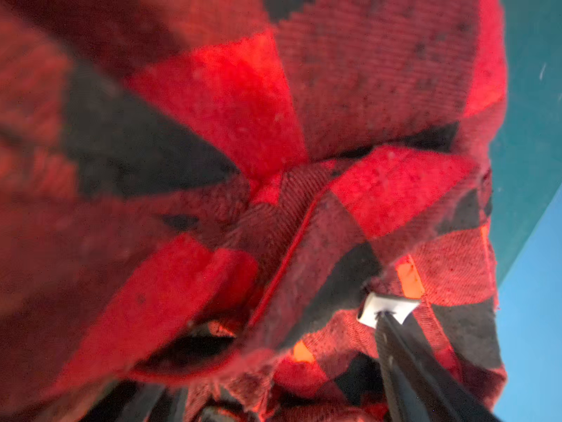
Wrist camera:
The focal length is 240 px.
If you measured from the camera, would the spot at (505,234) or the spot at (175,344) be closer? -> spot at (175,344)
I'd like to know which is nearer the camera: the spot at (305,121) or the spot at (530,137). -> spot at (305,121)
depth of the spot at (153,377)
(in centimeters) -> 6.1
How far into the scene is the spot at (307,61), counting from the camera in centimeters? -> 6.2
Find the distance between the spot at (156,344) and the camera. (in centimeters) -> 6.4
